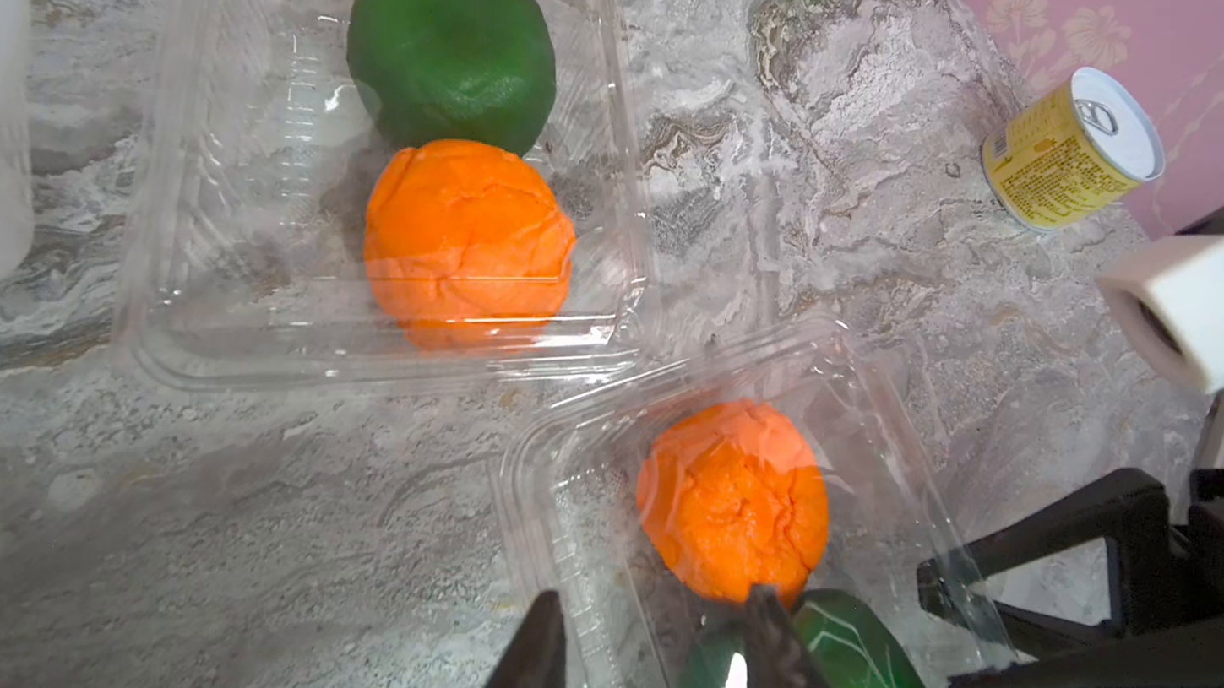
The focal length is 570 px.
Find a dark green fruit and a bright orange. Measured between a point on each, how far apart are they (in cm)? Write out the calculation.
Dark green fruit: at (452, 58), depth ≈ 18.6 cm
Bright orange: at (469, 230), depth ≈ 16.3 cm
Gap across the image ≈ 5.7 cm
Depth gap = 18.6 - 16.3 = 2.3 cm
Distance = sqrt(gap across the image^2 + depth gap^2) = sqrt(5.7^2 + 2.3^2) = 6.1 cm
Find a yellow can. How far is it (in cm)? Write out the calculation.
Position in the image: (1071, 157)
Opposite edges: (1033, 104), (1108, 204)
Span in the image = sqrt((1108 - 1033)^2 + (204 - 104)^2) = 125 px
Real span ≈ 7.1 cm
Distance from the camera = focal length * real span / span in the image = 570 * 7.1 / 125 = 32.4 cm
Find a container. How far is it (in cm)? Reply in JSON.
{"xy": [243, 294], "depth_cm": 18.9}
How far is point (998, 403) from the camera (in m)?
0.306
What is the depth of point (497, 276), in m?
0.166
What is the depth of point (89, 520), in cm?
15.5
